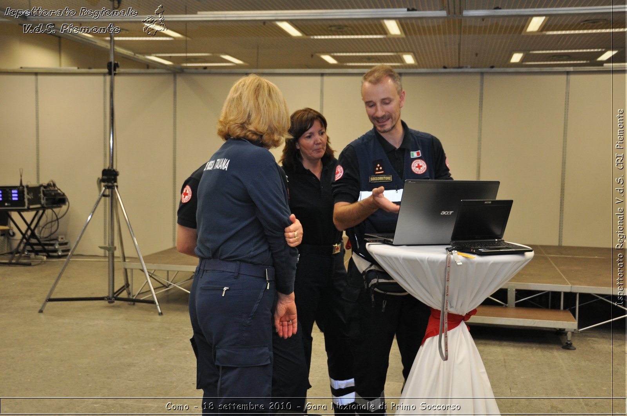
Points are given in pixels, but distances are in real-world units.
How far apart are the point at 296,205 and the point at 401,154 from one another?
662 mm

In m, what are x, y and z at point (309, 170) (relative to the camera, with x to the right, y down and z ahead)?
(-0.02, -0.20, 2.78)

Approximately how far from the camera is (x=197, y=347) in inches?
74.8

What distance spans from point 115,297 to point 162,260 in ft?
1.80

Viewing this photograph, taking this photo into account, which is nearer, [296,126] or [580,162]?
[296,126]

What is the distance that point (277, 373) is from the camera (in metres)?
2.09

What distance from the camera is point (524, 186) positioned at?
6273 millimetres

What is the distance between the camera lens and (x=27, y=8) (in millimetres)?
5375

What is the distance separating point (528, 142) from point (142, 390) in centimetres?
509

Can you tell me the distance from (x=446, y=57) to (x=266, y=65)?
143 inches

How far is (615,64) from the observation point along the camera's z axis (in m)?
6.23

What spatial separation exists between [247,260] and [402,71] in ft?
17.0

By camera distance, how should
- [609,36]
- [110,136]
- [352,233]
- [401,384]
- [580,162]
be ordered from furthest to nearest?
1. [609,36]
2. [580,162]
3. [110,136]
4. [401,384]
5. [352,233]

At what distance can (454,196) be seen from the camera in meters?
1.98

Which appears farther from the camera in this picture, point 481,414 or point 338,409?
point 338,409

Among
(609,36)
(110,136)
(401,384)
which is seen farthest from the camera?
(609,36)

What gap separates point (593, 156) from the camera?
6.14 metres

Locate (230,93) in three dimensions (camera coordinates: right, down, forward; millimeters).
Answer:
(-295, -407, 1878)

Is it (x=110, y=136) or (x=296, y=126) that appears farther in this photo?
(x=110, y=136)

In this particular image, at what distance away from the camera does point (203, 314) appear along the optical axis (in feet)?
5.70

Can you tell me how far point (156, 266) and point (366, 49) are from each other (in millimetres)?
5352

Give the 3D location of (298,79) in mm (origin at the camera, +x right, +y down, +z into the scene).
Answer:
(-197, -1638, 6734)

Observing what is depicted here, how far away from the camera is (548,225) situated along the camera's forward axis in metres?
6.25
